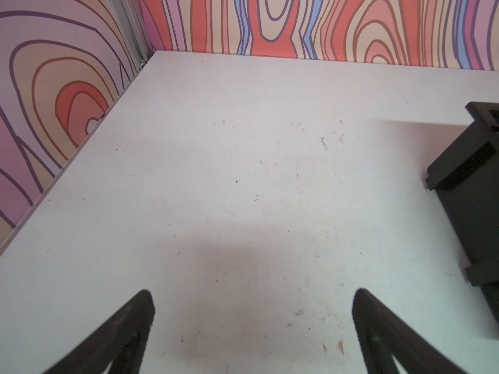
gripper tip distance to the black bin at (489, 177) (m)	0.22
